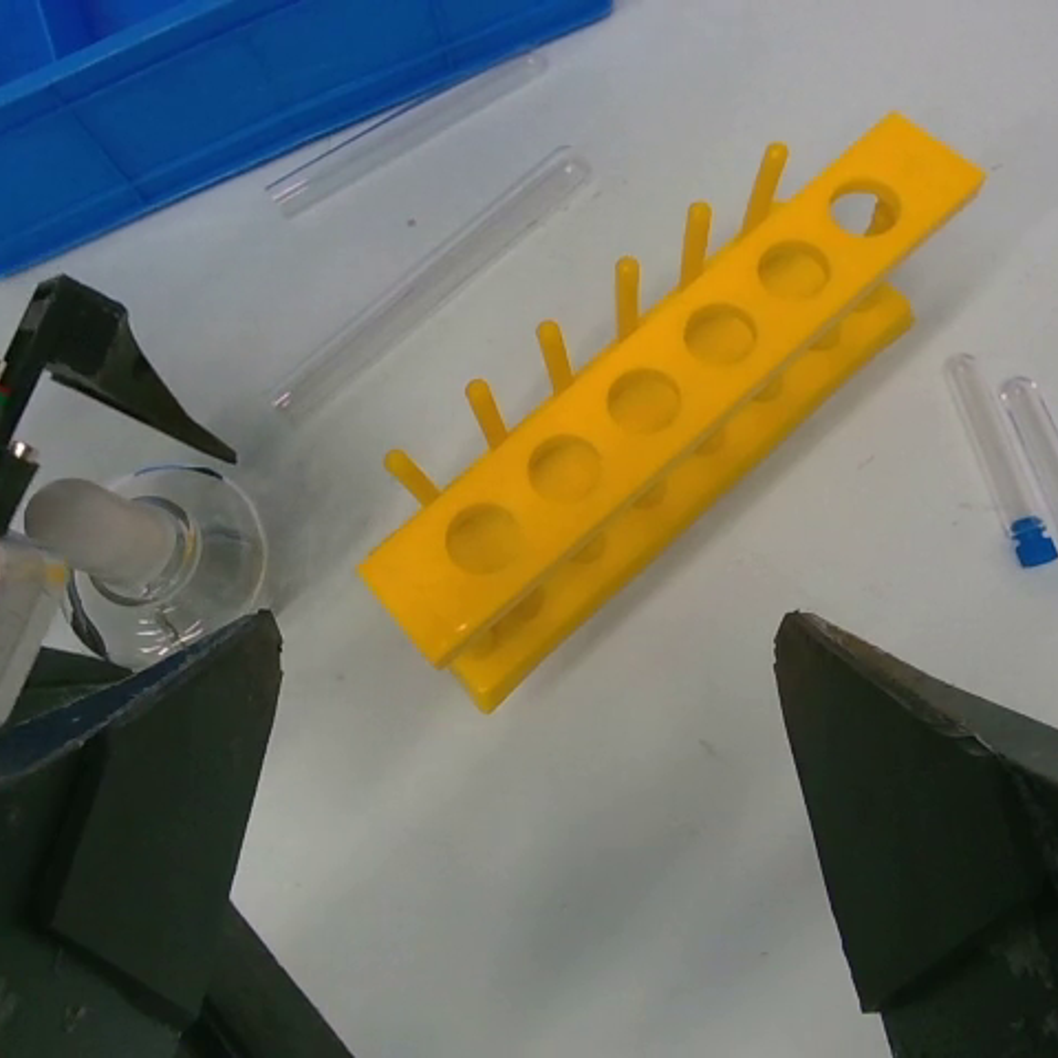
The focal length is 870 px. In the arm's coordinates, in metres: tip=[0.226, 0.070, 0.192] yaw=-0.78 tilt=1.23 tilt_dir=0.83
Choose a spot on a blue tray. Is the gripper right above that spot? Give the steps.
Blue tray: at (29, 122)
Going straight down, the gripper lands at: (579, 743)
Error right in the picture ≈ -0.221 m
Error up in the picture ≈ 0.246 m
Picture right, in the arm's axes = (cos(yaw), sin(yaw)) = (cos(-0.78), sin(-0.78)) = (0.711, -0.703)
Picture up, in the arm's axes = (-sin(yaw), cos(yaw)) = (0.703, 0.711)
Move = error right · picture right + error up · picture up = -0.221 · (0.711, -0.703) + 0.246 · (0.703, 0.711) = (0.016, 0.330) m
Goal = tip + move = (0.226, 0.070) + (0.016, 0.330) = (0.242, 0.400) m
Distance to move = √(0.016² + 0.330²) = 0.330 m
Lined up (within 0.02 m)? 0.330 ≥ 0.02, so no
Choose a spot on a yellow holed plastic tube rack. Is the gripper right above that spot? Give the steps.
Yellow holed plastic tube rack: at (578, 494)
Going straight down, the gripper lands at: (579, 743)
Error right in the picture ≈ 0.005 m
Error up in the picture ≈ 0.064 m
Picture right, in the arm's axes = (cos(yaw), sin(yaw)) = (cos(-0.78), sin(-0.78)) = (0.711, -0.703)
Picture up, in the arm's axes = (-sin(yaw), cos(yaw)) = (0.703, 0.711)
Move = error right · picture right + error up · picture up = 0.005 · (0.711, -0.703) + 0.064 · (0.703, 0.711) = (0.049, 0.042) m
Goal = tip + move = (0.226, 0.070) + (0.049, 0.042) = (0.275, 0.112) m
Distance to move = √(0.049² + 0.042²) = 0.065 m
Lined up (within 0.02 m)? 0.065 ≥ 0.02, so no
